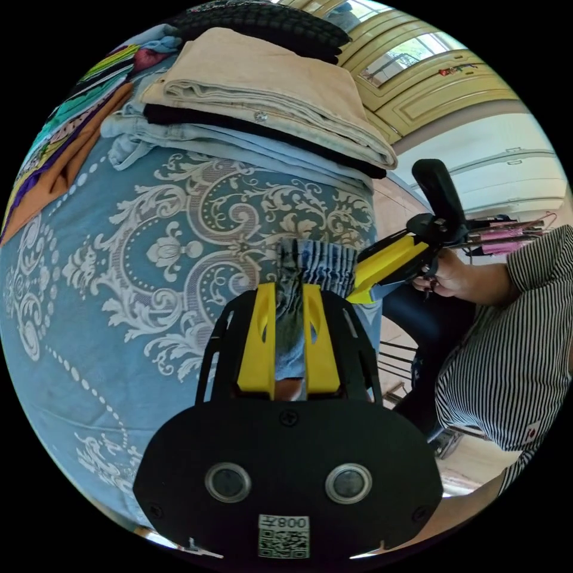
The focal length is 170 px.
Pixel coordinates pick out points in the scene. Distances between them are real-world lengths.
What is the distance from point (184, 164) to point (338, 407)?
1.089ft

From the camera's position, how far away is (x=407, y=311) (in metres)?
0.429

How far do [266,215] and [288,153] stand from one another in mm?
117

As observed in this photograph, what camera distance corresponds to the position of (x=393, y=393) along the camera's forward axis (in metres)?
1.483

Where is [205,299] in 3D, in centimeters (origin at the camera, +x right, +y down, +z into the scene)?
(-11.5, 1.0, 21.2)

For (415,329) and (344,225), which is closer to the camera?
(344,225)

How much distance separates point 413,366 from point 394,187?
7.112 ft

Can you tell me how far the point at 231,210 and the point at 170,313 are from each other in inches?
6.72

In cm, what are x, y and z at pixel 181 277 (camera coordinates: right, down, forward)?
(-14.6, -2.0, 19.7)

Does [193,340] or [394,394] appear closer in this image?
[193,340]

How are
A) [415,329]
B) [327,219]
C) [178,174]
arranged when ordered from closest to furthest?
[178,174] < [327,219] < [415,329]

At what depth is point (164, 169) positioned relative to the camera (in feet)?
0.565

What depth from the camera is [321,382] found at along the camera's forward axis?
64mm

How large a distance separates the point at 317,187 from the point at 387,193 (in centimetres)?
197.7

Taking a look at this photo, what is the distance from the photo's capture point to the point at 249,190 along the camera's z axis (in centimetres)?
23.2

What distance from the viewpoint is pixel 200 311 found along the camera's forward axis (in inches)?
8.24

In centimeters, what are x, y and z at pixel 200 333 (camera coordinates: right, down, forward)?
(-12.3, 5.7, 20.9)

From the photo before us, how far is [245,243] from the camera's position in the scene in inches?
9.18

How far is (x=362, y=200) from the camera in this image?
324 millimetres

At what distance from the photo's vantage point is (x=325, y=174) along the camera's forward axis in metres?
0.272

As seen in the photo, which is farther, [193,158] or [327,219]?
[327,219]

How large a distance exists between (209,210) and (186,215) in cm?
3.5

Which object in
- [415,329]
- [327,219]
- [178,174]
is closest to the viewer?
[178,174]
